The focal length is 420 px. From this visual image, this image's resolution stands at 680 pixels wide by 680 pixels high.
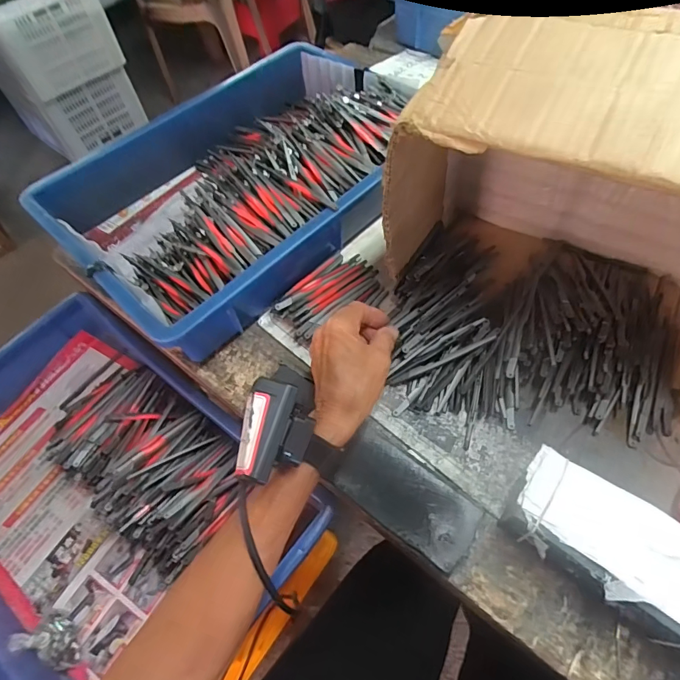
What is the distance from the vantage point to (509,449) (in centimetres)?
36.3

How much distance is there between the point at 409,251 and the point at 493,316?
11.0 centimetres

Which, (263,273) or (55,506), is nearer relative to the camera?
(263,273)

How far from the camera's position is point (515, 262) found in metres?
0.447

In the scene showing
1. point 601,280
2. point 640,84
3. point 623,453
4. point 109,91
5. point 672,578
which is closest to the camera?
point 640,84

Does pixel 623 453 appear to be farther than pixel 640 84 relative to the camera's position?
Yes

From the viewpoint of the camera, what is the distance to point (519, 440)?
1.200ft

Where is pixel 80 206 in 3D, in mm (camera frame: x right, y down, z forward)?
(-297, -152, 483)

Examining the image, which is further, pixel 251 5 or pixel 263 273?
pixel 251 5

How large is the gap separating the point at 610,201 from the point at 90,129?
1695 millimetres

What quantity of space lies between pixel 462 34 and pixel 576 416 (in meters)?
0.312

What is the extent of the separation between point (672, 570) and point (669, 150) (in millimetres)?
255

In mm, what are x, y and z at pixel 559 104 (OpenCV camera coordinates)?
(129, -138, 247)

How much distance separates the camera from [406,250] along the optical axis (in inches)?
17.21

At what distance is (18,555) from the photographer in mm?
440

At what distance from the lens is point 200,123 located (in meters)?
0.546

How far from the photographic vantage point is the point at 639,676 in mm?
280

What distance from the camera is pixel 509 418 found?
373 millimetres

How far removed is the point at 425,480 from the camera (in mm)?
341

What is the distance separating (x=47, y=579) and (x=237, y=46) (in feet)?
5.610

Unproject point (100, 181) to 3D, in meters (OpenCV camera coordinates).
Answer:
(-0.271, -0.180, 0.479)

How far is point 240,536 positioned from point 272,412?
0.272 feet

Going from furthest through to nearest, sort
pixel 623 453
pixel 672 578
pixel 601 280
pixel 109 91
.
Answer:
pixel 109 91
pixel 601 280
pixel 623 453
pixel 672 578
